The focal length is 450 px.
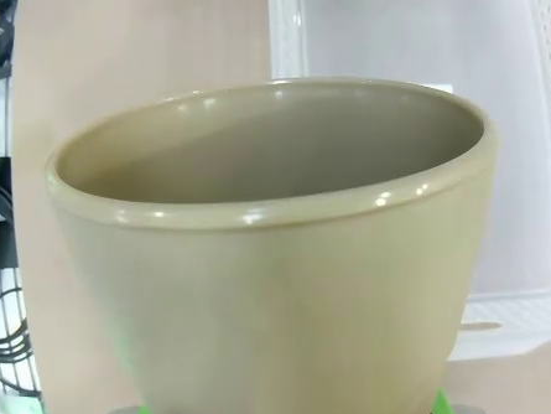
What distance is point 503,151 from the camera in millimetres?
295

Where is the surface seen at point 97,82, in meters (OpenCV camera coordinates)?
(-0.144, -0.101, 0.335)

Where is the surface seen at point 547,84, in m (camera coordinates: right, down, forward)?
(0.204, -0.095, 0.288)

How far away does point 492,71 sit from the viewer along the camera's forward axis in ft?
0.97

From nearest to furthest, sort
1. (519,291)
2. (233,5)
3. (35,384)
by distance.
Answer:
(519,291)
(233,5)
(35,384)

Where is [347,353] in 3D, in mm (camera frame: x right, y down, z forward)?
(10, 21, 62)

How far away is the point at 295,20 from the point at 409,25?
8.4 cm

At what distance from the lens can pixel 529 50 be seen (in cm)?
29.3

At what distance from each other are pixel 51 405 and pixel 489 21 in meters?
0.48

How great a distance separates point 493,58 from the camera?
0.30 m

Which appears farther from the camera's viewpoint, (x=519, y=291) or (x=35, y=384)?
(x=35, y=384)

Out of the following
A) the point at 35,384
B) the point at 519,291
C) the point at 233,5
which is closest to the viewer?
the point at 519,291

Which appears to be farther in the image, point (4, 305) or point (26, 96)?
point (4, 305)

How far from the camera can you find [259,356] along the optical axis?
60mm

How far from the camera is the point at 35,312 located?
0.34 metres

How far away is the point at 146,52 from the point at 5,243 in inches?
12.92

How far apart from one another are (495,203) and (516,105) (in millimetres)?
76

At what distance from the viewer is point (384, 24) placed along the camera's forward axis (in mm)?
307

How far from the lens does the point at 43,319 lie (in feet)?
1.11

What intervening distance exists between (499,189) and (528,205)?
0.03m

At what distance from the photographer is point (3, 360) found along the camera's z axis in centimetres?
50.0

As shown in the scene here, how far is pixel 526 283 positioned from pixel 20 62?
1.497 feet

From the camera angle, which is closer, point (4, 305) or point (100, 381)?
point (100, 381)
